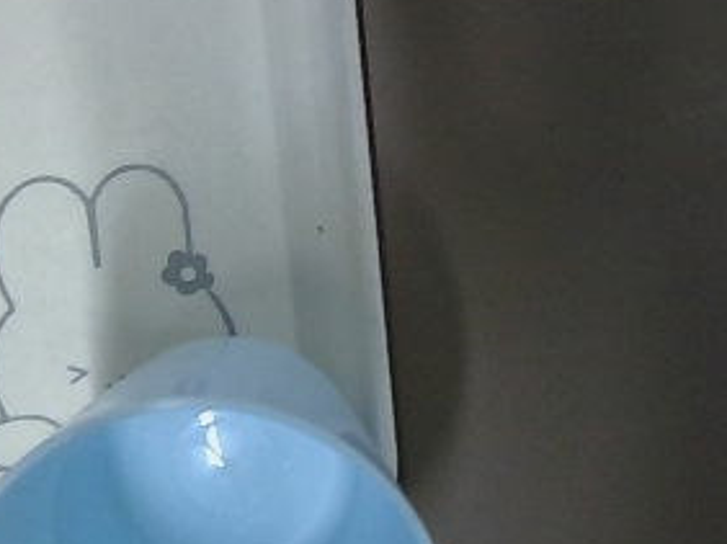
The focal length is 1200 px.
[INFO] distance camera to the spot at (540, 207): 25.7 cm
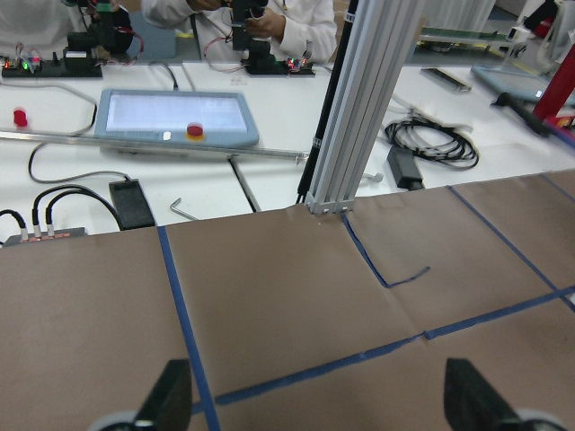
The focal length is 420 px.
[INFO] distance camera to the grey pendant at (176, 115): 81.9 cm
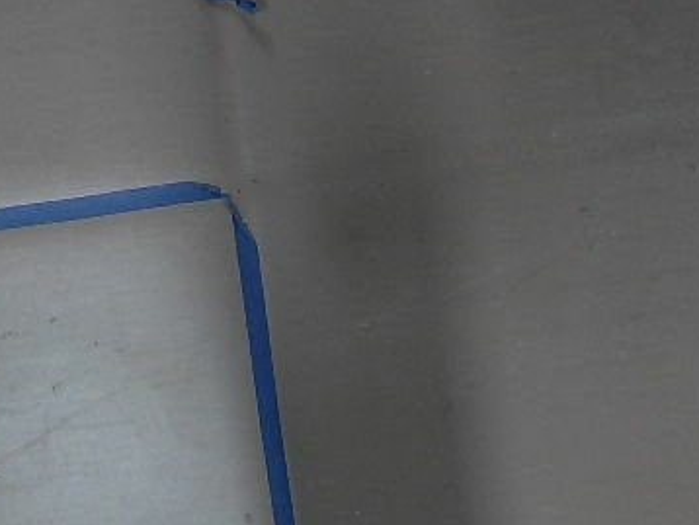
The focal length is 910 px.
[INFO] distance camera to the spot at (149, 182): 41.6 cm
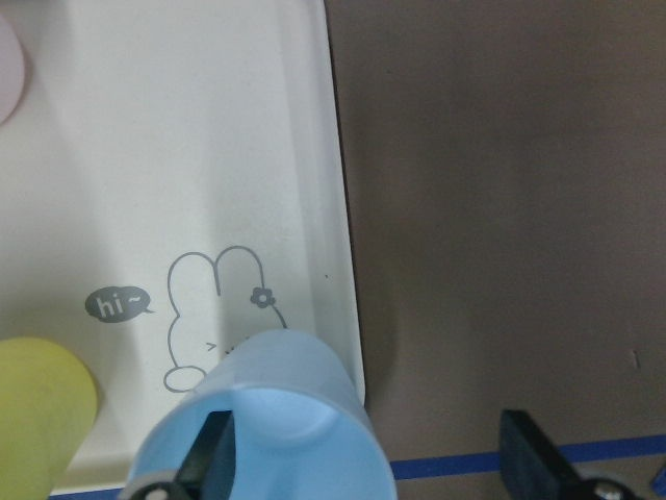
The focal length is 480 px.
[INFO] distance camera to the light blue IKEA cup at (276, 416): 21.8 cm
